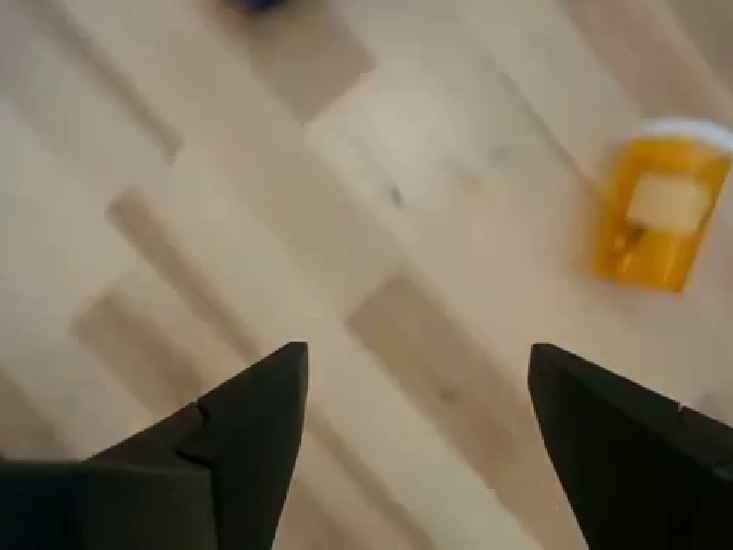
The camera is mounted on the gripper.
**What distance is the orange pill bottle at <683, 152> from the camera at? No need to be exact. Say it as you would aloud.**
Twenty centimetres.

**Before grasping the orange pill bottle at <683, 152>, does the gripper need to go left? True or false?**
False.

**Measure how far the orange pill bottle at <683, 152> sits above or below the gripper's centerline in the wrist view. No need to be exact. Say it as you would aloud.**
Up: three centimetres.

